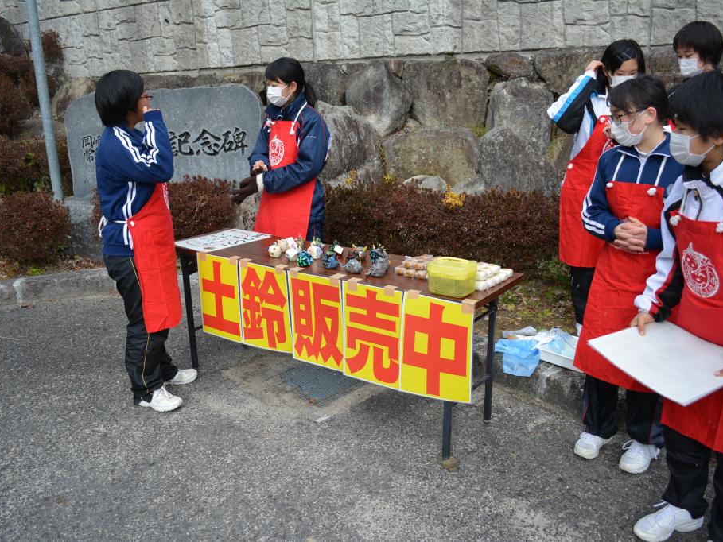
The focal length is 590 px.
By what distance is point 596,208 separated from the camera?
10.2ft

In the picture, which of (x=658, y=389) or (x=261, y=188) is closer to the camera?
(x=658, y=389)

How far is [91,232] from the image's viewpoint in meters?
7.01

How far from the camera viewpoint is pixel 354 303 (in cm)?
345

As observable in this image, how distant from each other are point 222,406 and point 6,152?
674 centimetres

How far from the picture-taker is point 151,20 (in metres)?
12.4

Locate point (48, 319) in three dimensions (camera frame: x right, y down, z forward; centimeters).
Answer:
(-296, 46, 569)

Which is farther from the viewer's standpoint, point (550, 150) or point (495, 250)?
point (550, 150)

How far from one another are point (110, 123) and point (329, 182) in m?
4.54

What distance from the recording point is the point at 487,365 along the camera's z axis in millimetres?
3714

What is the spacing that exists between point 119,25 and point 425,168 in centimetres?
851

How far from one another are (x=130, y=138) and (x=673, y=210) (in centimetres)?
303

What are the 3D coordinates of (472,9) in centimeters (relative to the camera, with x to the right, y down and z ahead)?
(169, -398, 898)

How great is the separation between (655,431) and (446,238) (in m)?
2.66

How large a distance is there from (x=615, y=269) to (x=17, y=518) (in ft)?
10.8

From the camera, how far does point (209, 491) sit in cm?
319

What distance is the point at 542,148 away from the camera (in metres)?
8.56

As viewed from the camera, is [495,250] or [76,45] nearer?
[495,250]

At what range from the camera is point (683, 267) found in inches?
98.5

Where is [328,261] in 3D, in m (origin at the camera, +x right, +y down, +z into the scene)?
(-0.20, -0.06, 3.73)

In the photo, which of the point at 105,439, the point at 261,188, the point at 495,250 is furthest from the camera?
the point at 495,250

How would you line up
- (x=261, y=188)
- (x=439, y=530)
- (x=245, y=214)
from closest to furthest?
(x=439, y=530)
(x=261, y=188)
(x=245, y=214)

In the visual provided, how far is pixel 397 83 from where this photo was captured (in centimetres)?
970
